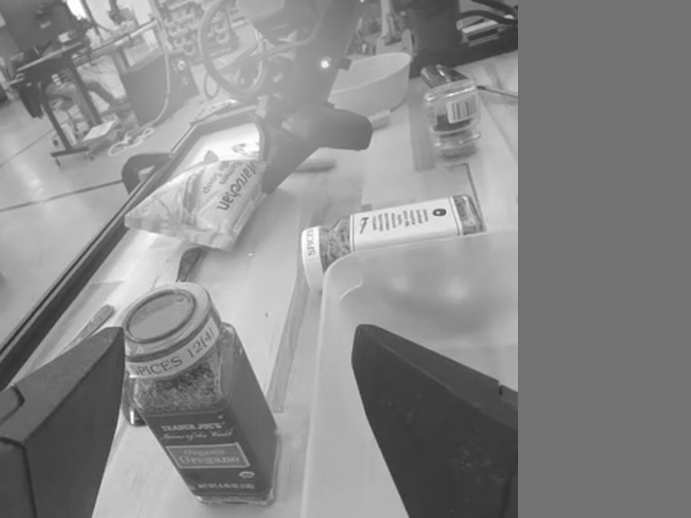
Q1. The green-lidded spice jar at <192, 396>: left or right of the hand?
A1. In this image, the green-lidded spice jar at <192, 396> sits on the gripper's left.

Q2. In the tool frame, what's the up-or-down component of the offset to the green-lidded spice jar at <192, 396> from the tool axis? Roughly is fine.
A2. To line the gripper up with the green-lidded spice jar at <192, 396> in its own frame, it must move 6 cm down.

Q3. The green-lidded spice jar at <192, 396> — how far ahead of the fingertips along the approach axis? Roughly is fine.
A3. Ignoring sideways offset, the green-lidded spice jar at <192, 396> is ahead of the fingertips along the approach axis by 7 cm.

